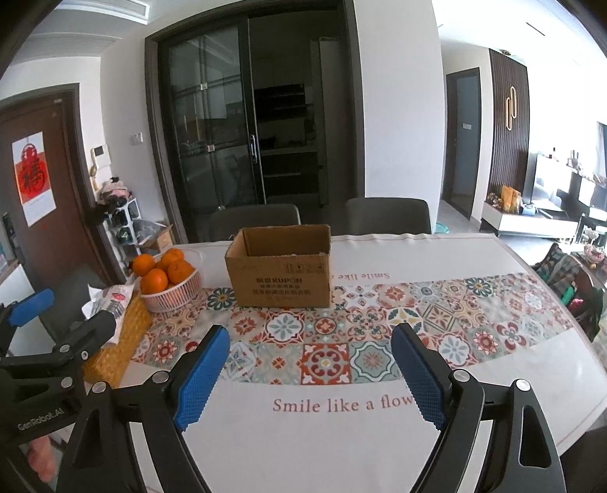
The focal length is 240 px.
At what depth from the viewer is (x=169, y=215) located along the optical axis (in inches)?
70.04

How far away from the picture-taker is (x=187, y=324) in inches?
21.00

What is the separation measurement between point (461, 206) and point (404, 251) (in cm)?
317.4

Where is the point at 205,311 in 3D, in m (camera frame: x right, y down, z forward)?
(-0.256, 0.165, 0.573)

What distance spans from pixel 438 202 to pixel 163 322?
5.984 feet

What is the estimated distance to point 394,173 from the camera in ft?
5.014

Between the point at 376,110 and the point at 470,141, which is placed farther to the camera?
the point at 470,141

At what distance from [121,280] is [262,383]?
2.129 metres

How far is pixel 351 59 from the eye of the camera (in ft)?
3.870

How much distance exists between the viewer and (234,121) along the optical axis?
1517mm

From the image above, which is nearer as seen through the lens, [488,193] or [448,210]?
[488,193]

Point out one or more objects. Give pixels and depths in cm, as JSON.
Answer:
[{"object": "yellow mat", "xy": [128, 347], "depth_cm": 42.2}]

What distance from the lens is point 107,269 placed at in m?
1.687

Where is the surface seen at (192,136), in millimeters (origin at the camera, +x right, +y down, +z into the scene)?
(-854, -860, 1572)

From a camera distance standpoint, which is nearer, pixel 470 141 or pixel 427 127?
pixel 427 127

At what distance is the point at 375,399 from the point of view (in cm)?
33.7

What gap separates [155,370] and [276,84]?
3683 millimetres

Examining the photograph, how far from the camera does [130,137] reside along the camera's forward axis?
144.7 centimetres
